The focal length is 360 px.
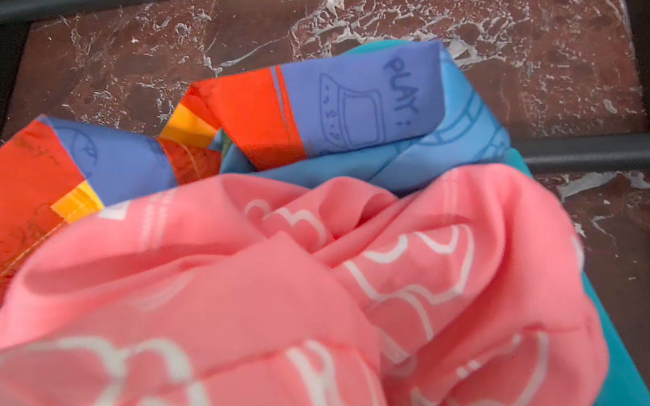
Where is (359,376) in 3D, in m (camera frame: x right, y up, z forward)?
(0.006, -0.028, 0.064)

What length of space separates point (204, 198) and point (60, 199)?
0.08m

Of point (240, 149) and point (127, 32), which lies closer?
point (240, 149)

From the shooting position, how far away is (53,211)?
0.14 meters

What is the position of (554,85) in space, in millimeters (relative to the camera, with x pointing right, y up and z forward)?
(150, 71, 225)

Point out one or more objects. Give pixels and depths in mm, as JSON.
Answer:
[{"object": "rainbow-striped jacket", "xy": [342, 105], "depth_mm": 117}]

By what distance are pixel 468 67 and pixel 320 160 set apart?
6.88 inches

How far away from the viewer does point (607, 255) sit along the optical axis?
0.20 metres

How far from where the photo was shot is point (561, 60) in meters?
0.23

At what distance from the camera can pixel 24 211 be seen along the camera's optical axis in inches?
5.63

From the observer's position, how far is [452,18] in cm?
25.6

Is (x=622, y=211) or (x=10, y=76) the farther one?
(x=10, y=76)

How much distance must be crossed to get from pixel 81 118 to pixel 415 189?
333mm

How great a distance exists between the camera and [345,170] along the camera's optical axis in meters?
0.12

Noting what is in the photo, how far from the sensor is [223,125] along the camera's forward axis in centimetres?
13.1

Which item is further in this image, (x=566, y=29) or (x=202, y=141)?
(x=566, y=29)

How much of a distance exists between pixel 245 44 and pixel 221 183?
238 millimetres

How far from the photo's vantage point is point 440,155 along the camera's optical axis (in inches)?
4.23
